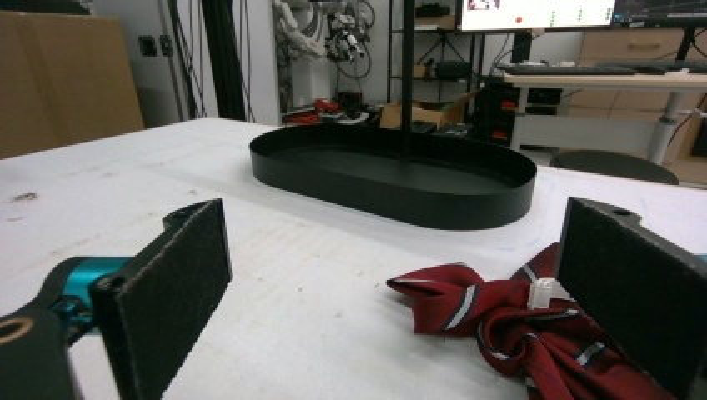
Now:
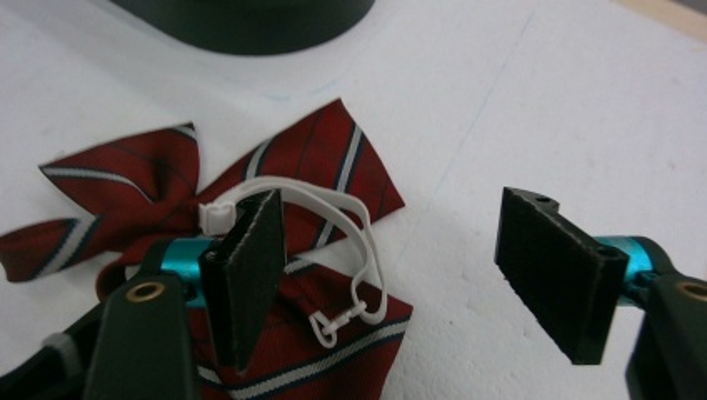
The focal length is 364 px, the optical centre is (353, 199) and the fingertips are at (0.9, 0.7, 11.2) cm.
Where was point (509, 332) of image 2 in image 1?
out of view
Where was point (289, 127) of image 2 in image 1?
[533, 257]
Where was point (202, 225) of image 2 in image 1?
[529, 301]
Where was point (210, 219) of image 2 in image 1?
[539, 293]
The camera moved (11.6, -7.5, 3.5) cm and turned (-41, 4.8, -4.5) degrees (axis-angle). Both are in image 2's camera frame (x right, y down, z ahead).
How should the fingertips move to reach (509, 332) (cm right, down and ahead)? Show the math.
Match in image 1: out of view, so can't triangulate
Depth by eye ≈ 14.3 cm
Right of the camera = (x - centre x) · depth / focal length = (509 - 353) · 14.3 / 364 = 6.1 cm
Down from the camera = (y - centre y) · depth / focal length = (332 - 199) · 14.3 / 364 = 5.2 cm
Offset = (right, down, depth) - fingertips = (6.1, 5.2, 14.3) - (0.9, 0.7, 11.2) = (5.2, 4.5, 3.1) cm
Would the fingertips close on that exact spot? no
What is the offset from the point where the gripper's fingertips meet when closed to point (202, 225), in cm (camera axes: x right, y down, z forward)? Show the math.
Match in image 1: (529, 301)
Lens distortion: small
Without the rotation = (529, 301) rotated by (41, -4.8, 4.5) degrees = (502, 41)
Disparity in x = 502 - 202 = 300 px
Pixels from centre = 502 - 353 = 149 px
Depth = (focal length · move right - pixels from centre · move ahead) / disparity = (364 · 11.6 - 149 · 3.5) / 300 = (4222.4 - 521.5) / 300 = 3700.9 / 300 = 12.3 cm
Right of the camera = (x - centre x) · depth / focal length = (202 - 353) · 12.3 / 364 = -5.1 cm
Down from the camera = (y - centre y) · depth / focal length = (225 - 199) · 12.3 / 364 = 0.9 cm
Offset = (right, down, depth) - fingertips = (-5.1, 0.9, 12.3) - (0.9, 0.7, 11.2) = (-6.0, 0.2, 1.1) cm
Would the fingertips close on that exact spot? no
